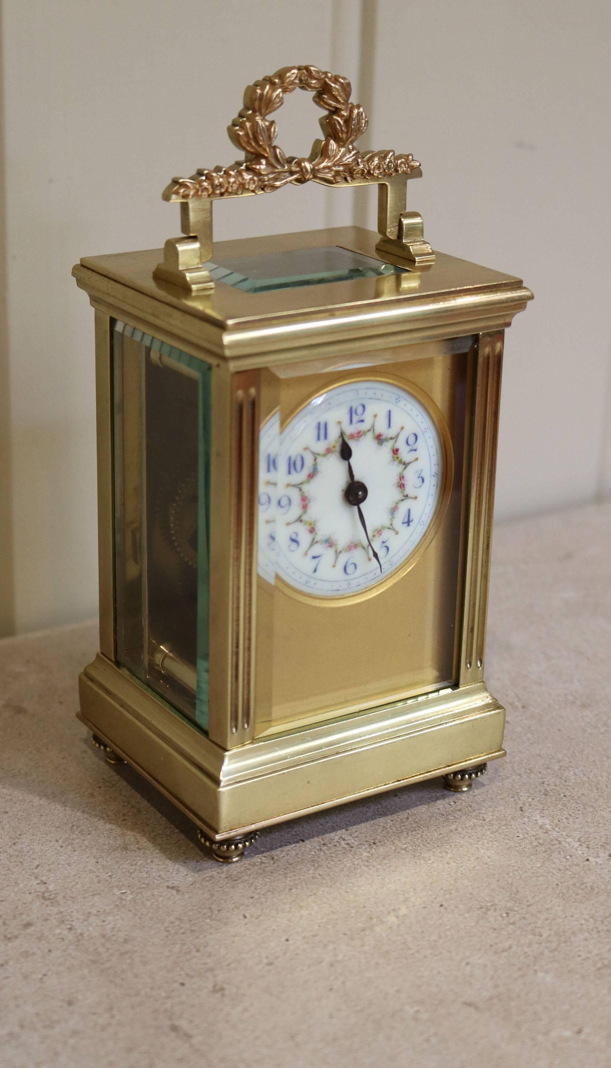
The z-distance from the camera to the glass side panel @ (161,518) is 405 millimetres.
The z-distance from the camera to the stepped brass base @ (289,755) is 398 millimetres.
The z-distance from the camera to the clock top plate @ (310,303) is 374 millimetres.
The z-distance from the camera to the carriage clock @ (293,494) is 387 millimetres.
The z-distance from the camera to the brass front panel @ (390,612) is 408 millimetres.
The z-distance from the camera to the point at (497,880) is 399 millimetres.
